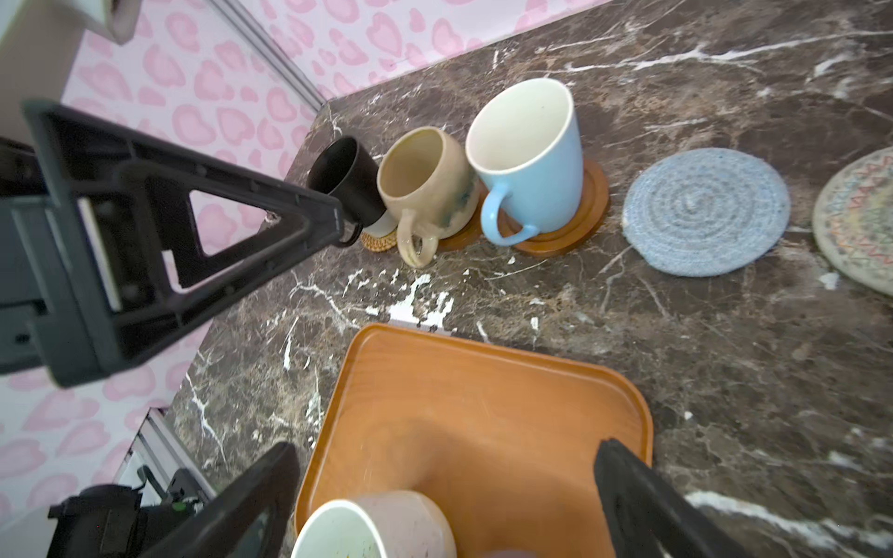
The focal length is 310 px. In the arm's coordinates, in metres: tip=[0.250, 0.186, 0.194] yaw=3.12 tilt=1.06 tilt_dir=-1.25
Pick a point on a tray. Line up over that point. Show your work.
Tray: pixel (479, 425)
Where the gripper would land: (568, 458)
Offset right in the image ≈ -0.071 m
Offset up in the image ≈ 0.024 m
Image right, in the arm's axes = (cos(yaw), sin(yaw)) = (cos(3.12), sin(3.12)) = (-1.000, 0.022)
Image up, in the arm's axes = (-sin(yaw), cos(yaw)) = (-0.022, -1.000)
Move = offset right · image right + offset up · image up = -0.071 · (-1.000, 0.022) + 0.024 · (-0.022, -1.000) = (0.070, -0.026) m
Target = tip + move = (0.250, 0.186) + (0.070, -0.026) = (0.320, 0.160) m
Distance to move = √(0.070² + (-0.026)²) = 0.075 m
Lined up to begin with (within 0.02 m)? 0.075 ≥ 0.02, so no
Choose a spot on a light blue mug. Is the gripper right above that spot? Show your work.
Light blue mug: pixel (522, 144)
Where the gripper would land: (568, 458)
Offset right in the image ≈ 0.020 m (as if seen from straight overhead; perspective puts the point's pixel left of the landing spot)
Offset up in the image ≈ 0.236 m
Image right, in the arm's axes = (cos(yaw), sin(yaw)) = (cos(3.12), sin(3.12)) = (-1.000, 0.022)
Image up, in the arm's axes = (-sin(yaw), cos(yaw)) = (-0.022, -1.000)
Move = offset right · image right + offset up · image up = 0.020 · (-1.000, 0.022) + 0.236 · (-0.022, -1.000) = (-0.025, -0.236) m
Target = tip + move = (0.250, 0.186) + (-0.025, -0.236) = (0.225, -0.050) m
Distance to move = √((-0.025)² + (-0.236)²) = 0.237 m
Lined up (within 0.02 m)? 0.237 ≥ 0.02, so no
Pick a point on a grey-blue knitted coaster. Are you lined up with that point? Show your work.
Grey-blue knitted coaster: pixel (708, 204)
Where the gripper would land: (568, 458)
Offset right in the image ≈ 0.140 m
Offset up in the image ≈ 0.162 m
Image right, in the arm's axes = (cos(yaw), sin(yaw)) = (cos(3.12), sin(3.12)) = (-1.000, 0.022)
Image up, in the arm's axes = (-sin(yaw), cos(yaw)) = (-0.022, -1.000)
Move = offset right · image right + offset up · image up = 0.140 · (-1.000, 0.022) + 0.162 · (-0.022, -1.000) = (-0.144, -0.159) m
Target = tip + move = (0.250, 0.186) + (-0.144, -0.159) = (0.106, 0.027) m
Distance to move = √((-0.144)² + (-0.159)²) = 0.215 m
Lined up (within 0.02 m)? 0.215 ≥ 0.02, so no
